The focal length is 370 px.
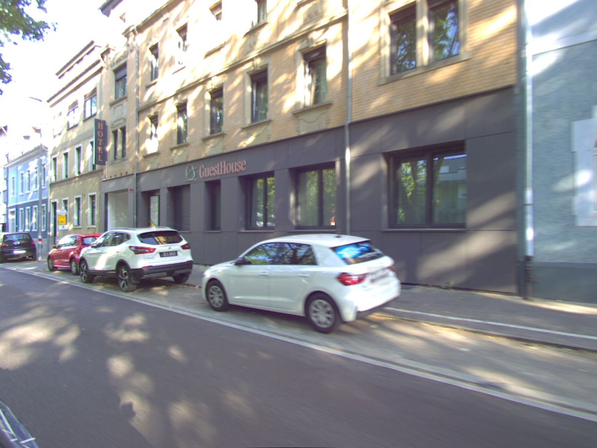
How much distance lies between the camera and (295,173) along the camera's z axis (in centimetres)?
1223

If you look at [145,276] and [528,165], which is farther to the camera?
[145,276]

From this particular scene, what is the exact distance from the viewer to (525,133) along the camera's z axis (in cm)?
773

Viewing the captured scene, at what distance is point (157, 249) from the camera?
30.7 feet

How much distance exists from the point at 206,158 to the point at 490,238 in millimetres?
10747

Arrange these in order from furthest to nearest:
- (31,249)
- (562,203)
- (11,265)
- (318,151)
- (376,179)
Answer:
(31,249) → (11,265) → (318,151) → (376,179) → (562,203)

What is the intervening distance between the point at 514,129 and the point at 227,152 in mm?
9323

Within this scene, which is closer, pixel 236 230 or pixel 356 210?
pixel 356 210

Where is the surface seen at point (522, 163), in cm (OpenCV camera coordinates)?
(463, -122, 777)

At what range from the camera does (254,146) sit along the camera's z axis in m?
13.1

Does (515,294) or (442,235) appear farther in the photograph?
(442,235)

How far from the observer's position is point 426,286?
8.67 metres

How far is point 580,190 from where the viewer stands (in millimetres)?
7129

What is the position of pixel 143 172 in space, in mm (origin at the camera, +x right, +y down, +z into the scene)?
(-7796, -2512, 18559)

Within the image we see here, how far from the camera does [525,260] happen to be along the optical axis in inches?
303

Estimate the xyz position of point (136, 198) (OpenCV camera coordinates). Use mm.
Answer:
(-8227, -1257, 18769)

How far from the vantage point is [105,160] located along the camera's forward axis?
69.2 ft

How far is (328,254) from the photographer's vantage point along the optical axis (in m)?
5.69

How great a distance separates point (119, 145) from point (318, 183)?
13723 millimetres

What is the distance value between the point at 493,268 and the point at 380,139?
4.06m

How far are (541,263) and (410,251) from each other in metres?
2.69

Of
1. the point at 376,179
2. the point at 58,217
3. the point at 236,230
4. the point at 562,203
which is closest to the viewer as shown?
the point at 562,203

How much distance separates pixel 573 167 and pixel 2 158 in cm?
4950
